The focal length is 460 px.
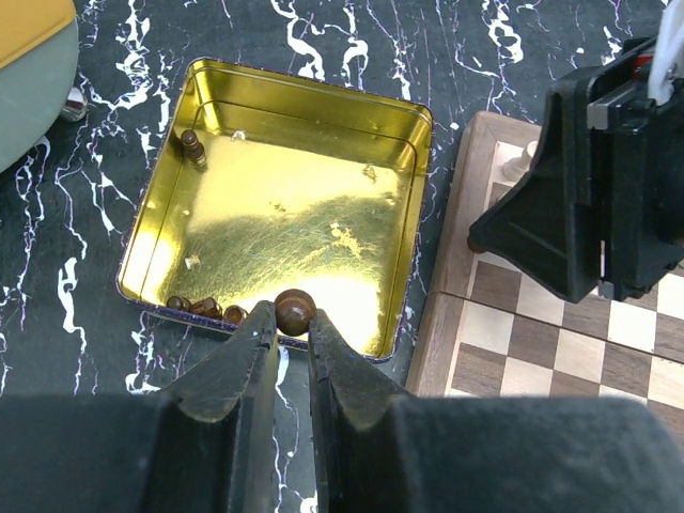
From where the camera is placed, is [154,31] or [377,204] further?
[154,31]

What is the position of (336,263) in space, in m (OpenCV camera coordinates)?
(-0.005, 0.005, 0.324)

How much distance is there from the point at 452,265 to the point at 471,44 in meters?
0.202

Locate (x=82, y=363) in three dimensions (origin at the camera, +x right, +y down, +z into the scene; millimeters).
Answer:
(-172, 71, 290)

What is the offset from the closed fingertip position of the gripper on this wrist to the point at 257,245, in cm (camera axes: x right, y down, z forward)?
(-4.4, -2.7, 17.2)

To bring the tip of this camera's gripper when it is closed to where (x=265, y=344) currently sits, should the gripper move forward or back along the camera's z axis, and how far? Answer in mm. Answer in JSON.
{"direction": "back", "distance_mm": 43}

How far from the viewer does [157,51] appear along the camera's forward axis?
14.07 inches

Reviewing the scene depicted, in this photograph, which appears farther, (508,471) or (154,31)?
(154,31)

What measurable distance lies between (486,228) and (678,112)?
4.22 inches

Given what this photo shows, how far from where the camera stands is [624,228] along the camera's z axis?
185 millimetres

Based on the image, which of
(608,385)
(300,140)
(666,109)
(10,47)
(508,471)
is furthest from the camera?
(300,140)

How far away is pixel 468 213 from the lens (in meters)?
0.325

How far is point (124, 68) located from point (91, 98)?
3.6 cm

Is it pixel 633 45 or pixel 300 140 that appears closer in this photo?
pixel 633 45

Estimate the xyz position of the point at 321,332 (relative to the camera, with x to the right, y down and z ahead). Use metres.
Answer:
(-0.005, 0.019, 0.116)

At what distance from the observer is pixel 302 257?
0.323 meters

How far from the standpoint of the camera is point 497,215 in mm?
254

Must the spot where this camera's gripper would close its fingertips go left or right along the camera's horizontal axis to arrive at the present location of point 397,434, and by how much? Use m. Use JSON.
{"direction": "right", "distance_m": 0.020}

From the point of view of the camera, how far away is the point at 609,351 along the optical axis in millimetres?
311

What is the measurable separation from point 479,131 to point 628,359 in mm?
181

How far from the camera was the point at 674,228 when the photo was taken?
0.181 metres

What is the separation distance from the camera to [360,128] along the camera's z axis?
34.0cm

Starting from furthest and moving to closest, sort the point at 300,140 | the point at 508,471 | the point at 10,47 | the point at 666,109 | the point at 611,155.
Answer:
the point at 300,140 > the point at 10,47 > the point at 611,155 > the point at 666,109 > the point at 508,471

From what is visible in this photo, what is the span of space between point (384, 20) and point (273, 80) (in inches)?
5.43

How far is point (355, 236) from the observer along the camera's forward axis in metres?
0.331

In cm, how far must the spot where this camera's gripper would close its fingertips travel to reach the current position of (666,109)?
14.5

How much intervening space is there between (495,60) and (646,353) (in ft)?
0.812
